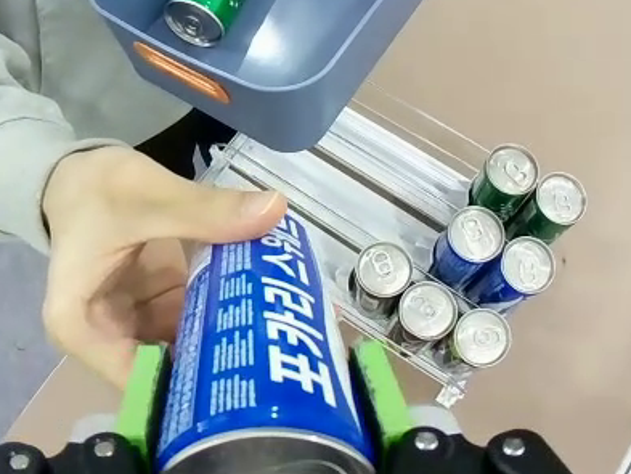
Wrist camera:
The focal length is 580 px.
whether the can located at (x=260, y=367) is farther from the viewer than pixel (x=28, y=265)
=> no
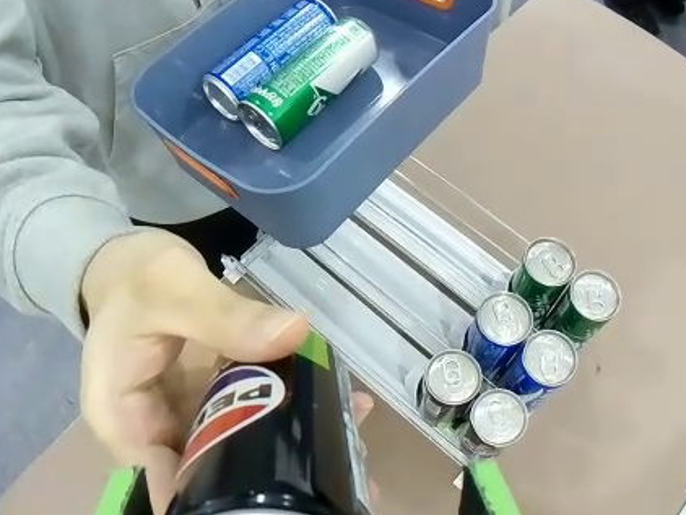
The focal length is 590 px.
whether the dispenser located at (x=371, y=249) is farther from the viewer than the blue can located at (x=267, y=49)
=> yes
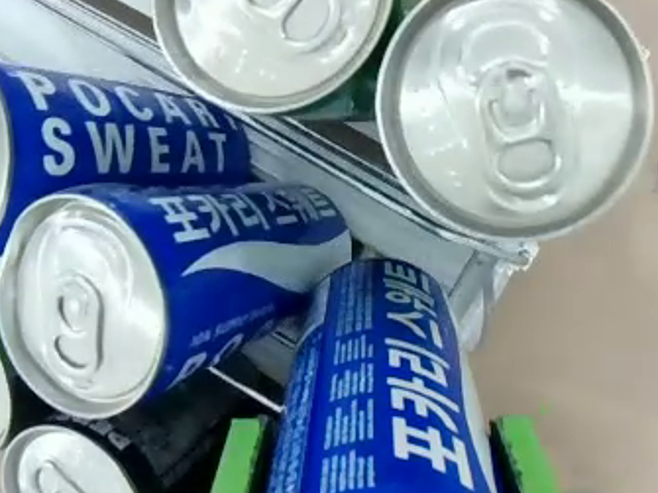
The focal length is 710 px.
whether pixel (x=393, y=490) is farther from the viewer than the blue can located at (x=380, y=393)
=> no
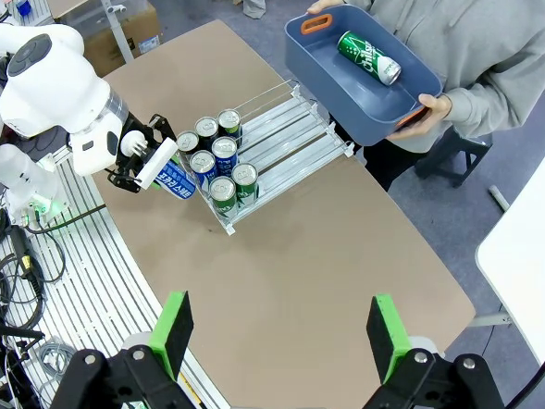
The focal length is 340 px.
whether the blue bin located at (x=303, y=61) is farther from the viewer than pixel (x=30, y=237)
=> no
